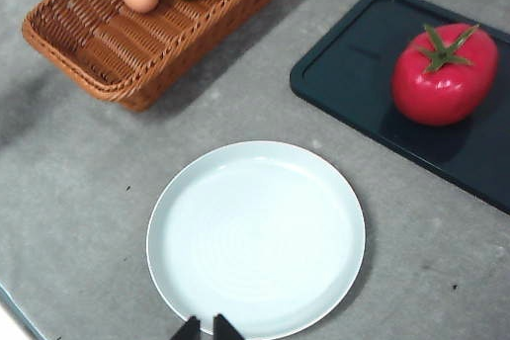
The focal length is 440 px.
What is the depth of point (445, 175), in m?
0.376
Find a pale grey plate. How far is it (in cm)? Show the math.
Pixel: (255, 240)
Edges: (155, 205), (358, 271)
Size in the image = sqrt((358 - 155)**2 + (271 - 205)**2) = 213 px
True size ~ 18.6 cm
Depth = focal length * true size / size in the image = 440 * 18.6 / 213 = 38.4 cm
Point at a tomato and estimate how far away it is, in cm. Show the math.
Pixel: (444, 74)
Edges: (445, 25), (445, 125)
Size in the image = 125 - 25 = 100 px
True size ~ 8.1 cm
Depth = focal length * true size / size in the image = 440 * 8.1 / 100 = 35.6 cm
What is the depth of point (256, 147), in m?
0.419
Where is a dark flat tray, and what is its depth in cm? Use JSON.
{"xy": [374, 77], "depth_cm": 43.6}
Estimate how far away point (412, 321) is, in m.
0.338
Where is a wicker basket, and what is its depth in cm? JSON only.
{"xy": [137, 37], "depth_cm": 52.9}
